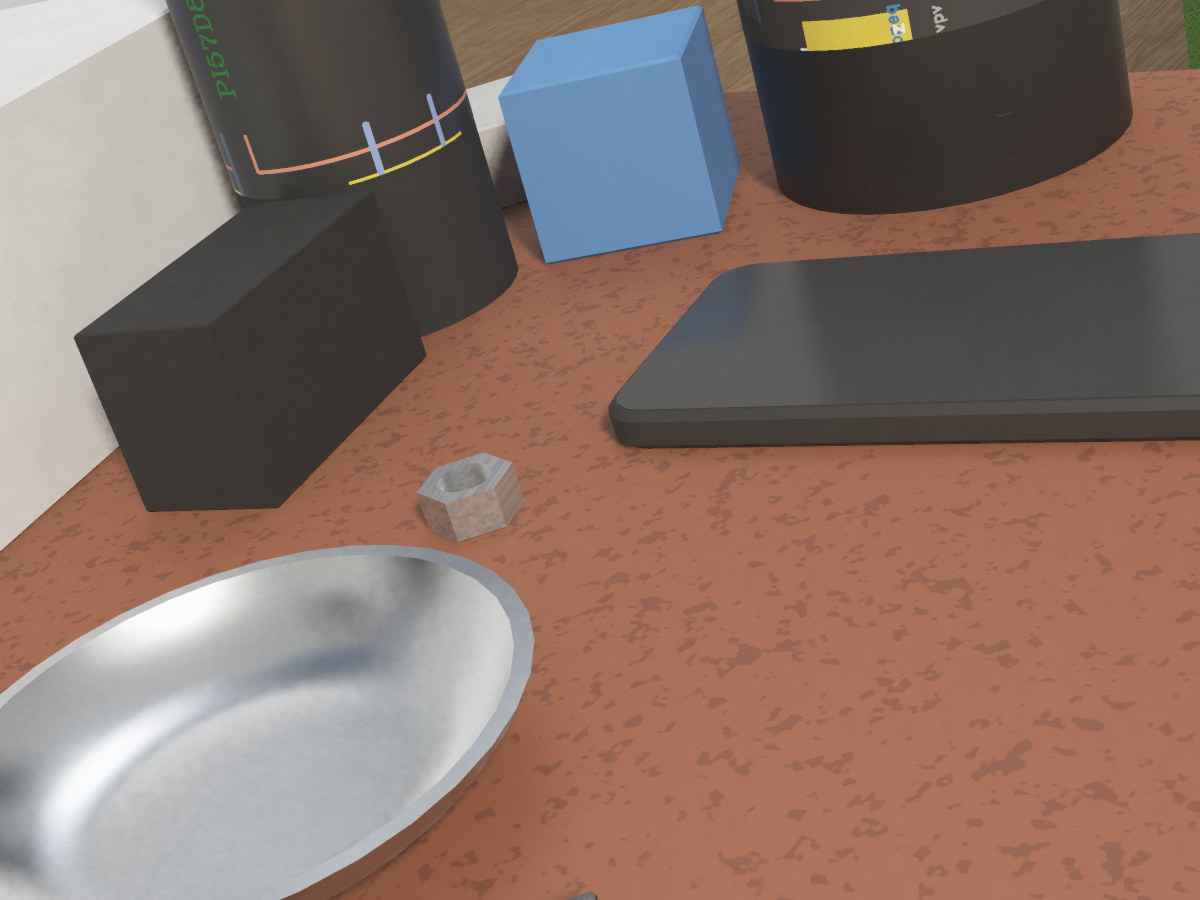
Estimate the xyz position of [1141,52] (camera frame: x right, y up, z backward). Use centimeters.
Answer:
(81.9, 60.2, -272.7)

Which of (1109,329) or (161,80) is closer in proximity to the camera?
(1109,329)

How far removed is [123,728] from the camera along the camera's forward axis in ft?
0.941

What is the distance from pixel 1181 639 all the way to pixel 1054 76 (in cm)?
19.1

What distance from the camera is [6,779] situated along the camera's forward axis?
27.3cm

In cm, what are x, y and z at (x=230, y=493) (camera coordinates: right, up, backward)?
(-7.4, -0.9, -36.3)

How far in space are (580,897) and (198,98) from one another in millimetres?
284

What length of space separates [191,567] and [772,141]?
182 millimetres

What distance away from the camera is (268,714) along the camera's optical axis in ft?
0.932

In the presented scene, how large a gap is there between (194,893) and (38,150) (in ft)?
0.665

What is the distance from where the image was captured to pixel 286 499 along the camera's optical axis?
36.3 centimetres

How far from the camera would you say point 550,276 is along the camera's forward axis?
17.26 inches

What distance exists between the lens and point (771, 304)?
1.203 ft

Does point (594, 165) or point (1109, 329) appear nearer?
point (1109, 329)

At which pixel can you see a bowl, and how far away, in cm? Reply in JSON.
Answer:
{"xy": [259, 729], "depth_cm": 28.1}

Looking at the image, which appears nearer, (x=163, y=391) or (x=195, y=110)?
(x=163, y=391)

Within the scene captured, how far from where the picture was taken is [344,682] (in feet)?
0.940

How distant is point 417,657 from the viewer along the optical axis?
11.13 inches
